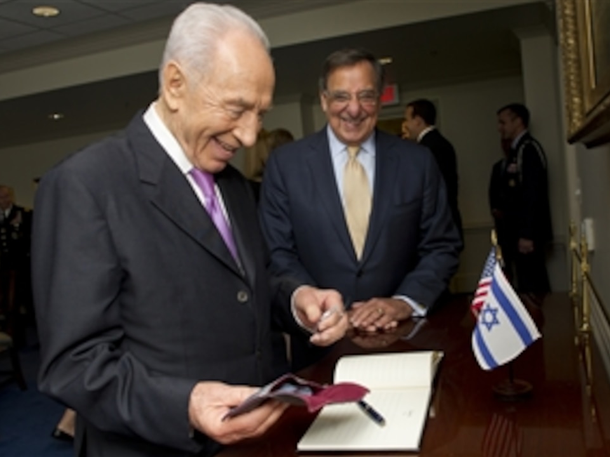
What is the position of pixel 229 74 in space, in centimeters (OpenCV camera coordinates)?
(-14, -29, 119)

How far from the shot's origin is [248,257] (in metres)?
1.37

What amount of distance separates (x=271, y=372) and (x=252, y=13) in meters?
4.96

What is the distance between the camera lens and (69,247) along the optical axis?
111cm

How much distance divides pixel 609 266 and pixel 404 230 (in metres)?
0.68

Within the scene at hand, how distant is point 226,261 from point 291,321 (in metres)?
0.35

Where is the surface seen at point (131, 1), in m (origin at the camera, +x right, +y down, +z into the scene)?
(-1.46, -1.91, 5.37)

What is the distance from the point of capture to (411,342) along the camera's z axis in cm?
163

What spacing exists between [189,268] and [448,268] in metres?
1.16

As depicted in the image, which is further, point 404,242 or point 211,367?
point 404,242

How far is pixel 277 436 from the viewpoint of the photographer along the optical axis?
3.53 ft

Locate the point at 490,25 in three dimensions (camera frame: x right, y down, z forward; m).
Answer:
(1.75, -1.91, 6.02)

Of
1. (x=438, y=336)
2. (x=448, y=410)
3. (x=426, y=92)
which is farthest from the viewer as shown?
(x=426, y=92)

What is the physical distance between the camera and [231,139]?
4.25ft

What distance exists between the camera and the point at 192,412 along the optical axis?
1.03 m

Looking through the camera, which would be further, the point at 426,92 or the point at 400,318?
the point at 426,92

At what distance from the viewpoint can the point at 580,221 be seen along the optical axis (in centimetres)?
337

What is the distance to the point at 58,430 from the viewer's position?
13.1ft

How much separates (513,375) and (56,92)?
22.7 ft

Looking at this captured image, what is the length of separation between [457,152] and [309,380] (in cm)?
800

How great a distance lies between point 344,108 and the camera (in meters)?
2.16

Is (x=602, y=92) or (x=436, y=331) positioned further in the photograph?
(x=436, y=331)

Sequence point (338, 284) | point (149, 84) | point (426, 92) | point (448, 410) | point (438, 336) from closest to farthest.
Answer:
point (448, 410) < point (438, 336) < point (338, 284) < point (149, 84) < point (426, 92)
